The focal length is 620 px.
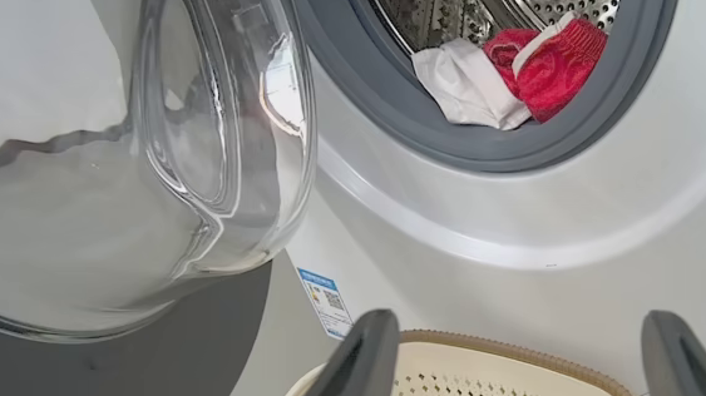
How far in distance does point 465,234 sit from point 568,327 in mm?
128

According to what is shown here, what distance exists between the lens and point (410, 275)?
63.3cm

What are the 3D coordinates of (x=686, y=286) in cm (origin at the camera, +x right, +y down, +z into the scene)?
(23.2, 6.0, 39.4)

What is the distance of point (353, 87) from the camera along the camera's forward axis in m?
0.58

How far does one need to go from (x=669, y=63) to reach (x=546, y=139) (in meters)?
0.11

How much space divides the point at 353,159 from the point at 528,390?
0.28 meters

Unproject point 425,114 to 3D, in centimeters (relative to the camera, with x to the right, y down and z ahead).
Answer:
(6.5, -7.4, 56.4)

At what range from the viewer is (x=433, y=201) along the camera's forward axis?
0.58 m

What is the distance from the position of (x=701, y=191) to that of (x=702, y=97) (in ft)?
0.19

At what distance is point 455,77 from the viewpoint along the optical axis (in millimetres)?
578

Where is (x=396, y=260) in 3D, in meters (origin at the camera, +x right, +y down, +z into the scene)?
(0.044, 0.064, 0.634)

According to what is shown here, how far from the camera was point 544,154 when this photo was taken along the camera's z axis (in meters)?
0.45

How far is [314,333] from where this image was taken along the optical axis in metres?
0.92

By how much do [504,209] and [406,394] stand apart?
0.808 ft

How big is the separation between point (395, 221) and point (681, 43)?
0.32m

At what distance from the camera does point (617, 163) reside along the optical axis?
1.358 ft

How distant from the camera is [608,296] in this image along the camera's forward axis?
0.45 meters

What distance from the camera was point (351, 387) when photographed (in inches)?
3.56
